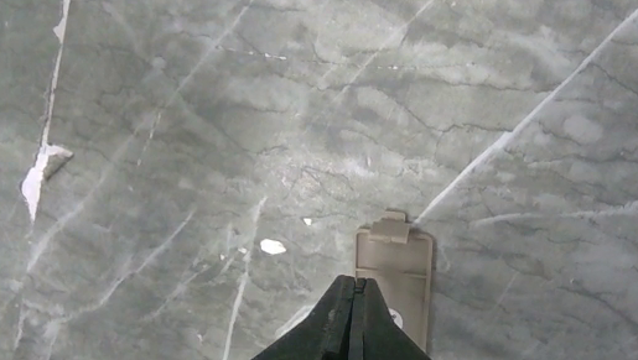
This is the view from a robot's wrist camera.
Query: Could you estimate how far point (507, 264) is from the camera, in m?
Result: 0.152 m
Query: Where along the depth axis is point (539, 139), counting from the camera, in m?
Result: 0.141 m
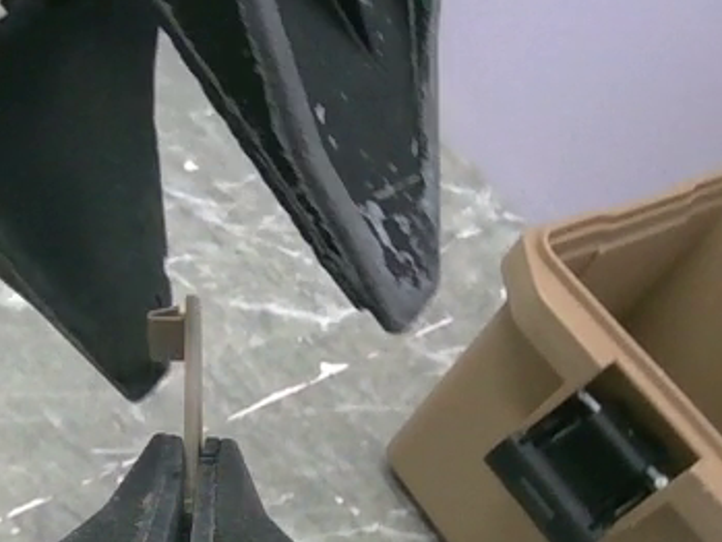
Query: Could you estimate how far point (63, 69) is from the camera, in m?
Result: 0.184 m
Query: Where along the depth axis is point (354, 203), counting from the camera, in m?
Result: 0.119 m
